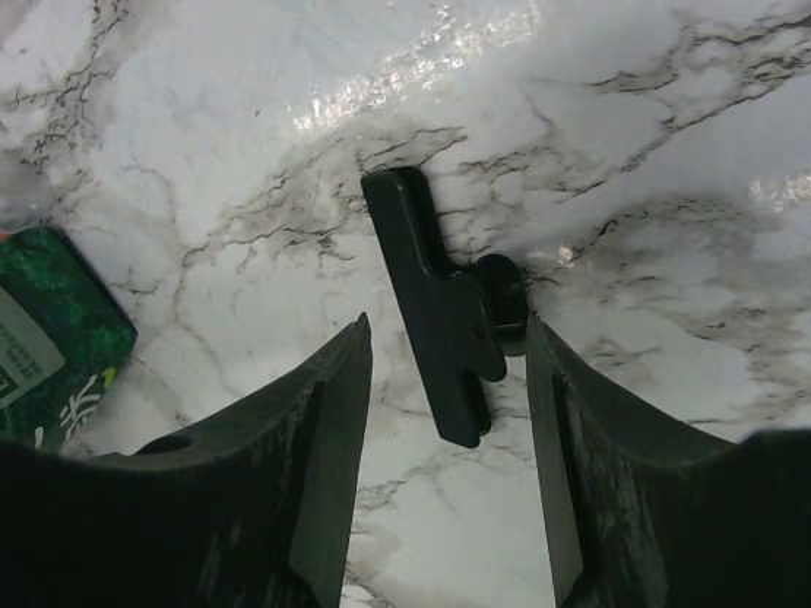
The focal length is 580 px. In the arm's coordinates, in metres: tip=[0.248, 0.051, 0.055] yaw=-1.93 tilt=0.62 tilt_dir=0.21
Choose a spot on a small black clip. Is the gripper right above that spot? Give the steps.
Small black clip: at (465, 314)
Spot straight below the gripper: (478, 300)
Error right in the picture ≈ -0.005 m
Error up in the picture ≈ -0.006 m
Picture right, in the arm's axes = (cos(yaw), sin(yaw)) = (cos(-1.93), sin(-1.93)) = (-0.352, -0.936)
Picture up, in the arm's axes = (-sin(yaw), cos(yaw)) = (0.936, -0.352)
Move = error right · picture right + error up · picture up = -0.005 · (-0.352, -0.936) + (-0.006) · (0.936, -0.352) = (-0.004, 0.007) m
New position = tip + move = (0.248, 0.051) + (-0.004, 0.007) = (0.244, 0.058) m
Distance to move = √((-0.004)² + 0.007²) = 0.008 m
Lined up (within 0.02 m)? 0.008 < 0.02, so yes
